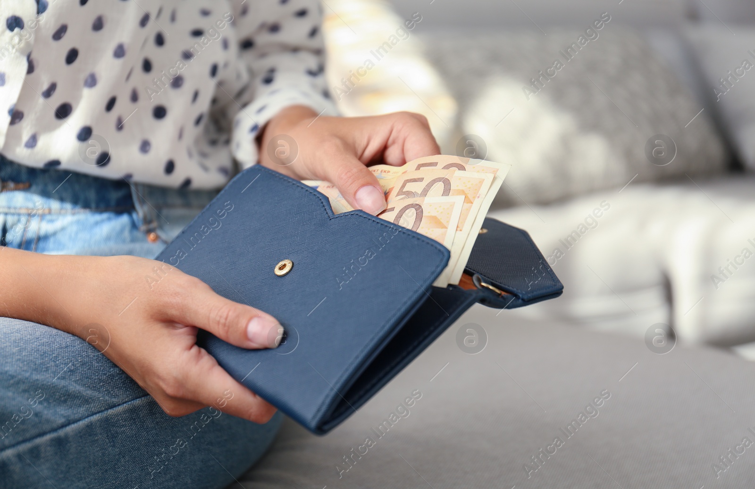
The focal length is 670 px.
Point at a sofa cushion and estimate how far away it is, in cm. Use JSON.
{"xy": [574, 109], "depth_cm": 86.8}
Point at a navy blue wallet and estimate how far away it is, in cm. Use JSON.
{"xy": [338, 289], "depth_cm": 31.1}
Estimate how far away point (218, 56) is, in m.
0.46
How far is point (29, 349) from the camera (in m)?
0.32
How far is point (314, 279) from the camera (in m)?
0.32
